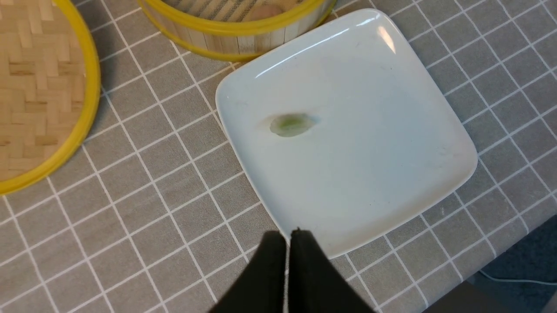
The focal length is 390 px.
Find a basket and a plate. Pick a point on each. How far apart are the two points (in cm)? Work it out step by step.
Basket: at (217, 31), depth ≈ 40.0 cm
Plate: at (347, 178), depth ≈ 43.8 cm
Difference in the image plane ≈ 20.5 cm
Depth difference = 43.8 − 40.0 = 3.8 cm
Distance = √(difference in the image plane² + depth difference²) = √(20.5² + 3.8²) = 20.8 cm
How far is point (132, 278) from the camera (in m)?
0.408
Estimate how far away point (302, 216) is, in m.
0.425
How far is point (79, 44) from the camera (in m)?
0.421
